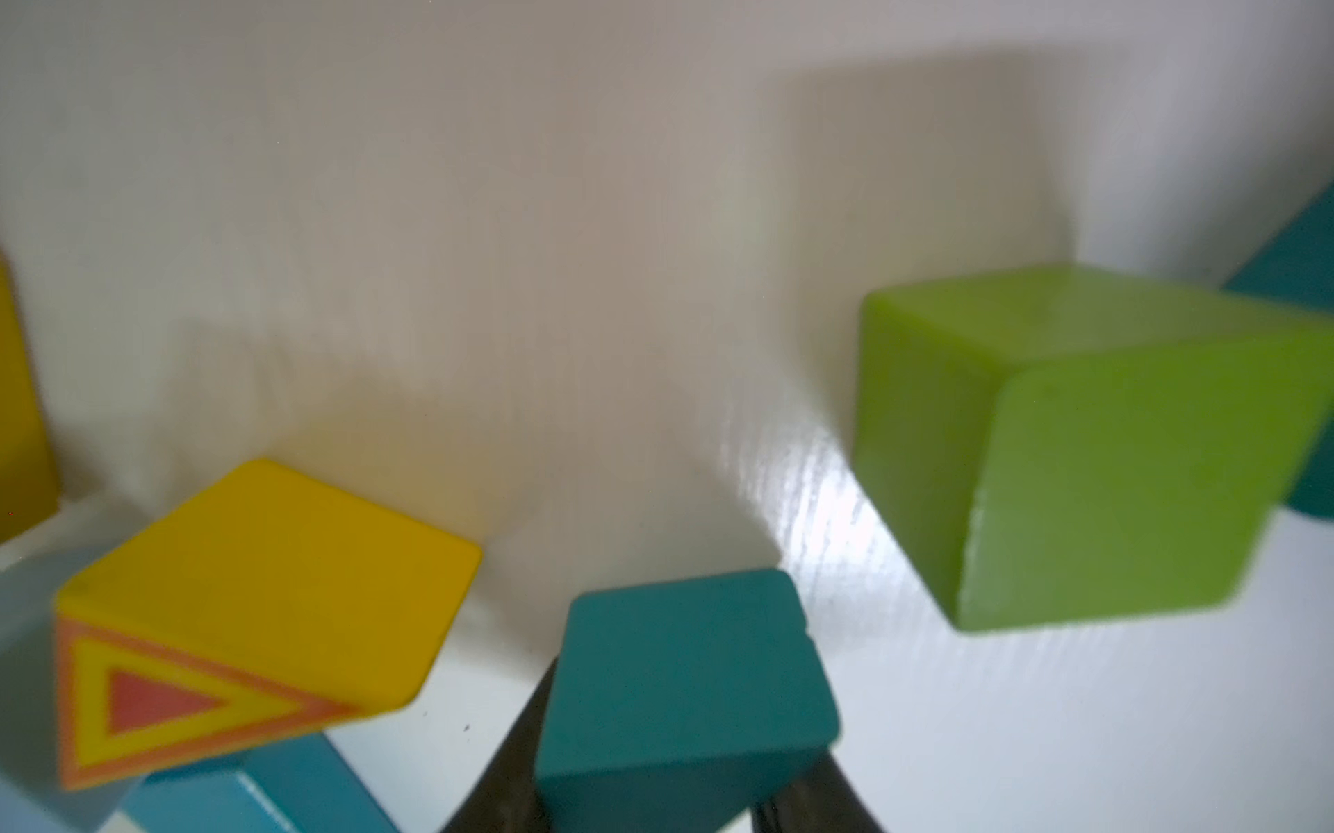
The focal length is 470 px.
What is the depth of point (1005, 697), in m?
0.101
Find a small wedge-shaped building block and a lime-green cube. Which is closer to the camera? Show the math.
Small wedge-shaped building block: at (686, 670), depth ≈ 7.0 cm
Lime-green cube: at (1082, 448), depth ≈ 4.3 cm
Comparison: 4.3 < 7.0
Answer: lime-green cube
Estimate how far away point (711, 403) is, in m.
0.072
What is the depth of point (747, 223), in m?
0.062
